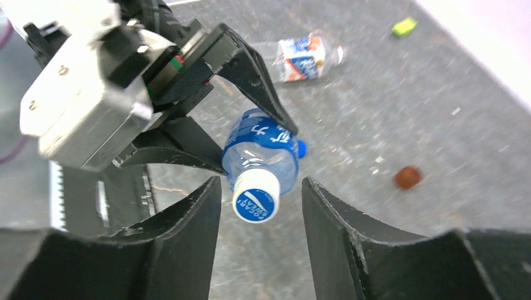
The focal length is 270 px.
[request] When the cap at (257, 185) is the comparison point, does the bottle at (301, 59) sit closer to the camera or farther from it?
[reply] Farther.
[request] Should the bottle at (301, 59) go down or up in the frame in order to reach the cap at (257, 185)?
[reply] Down.
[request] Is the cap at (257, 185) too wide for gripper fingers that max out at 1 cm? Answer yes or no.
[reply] Yes.
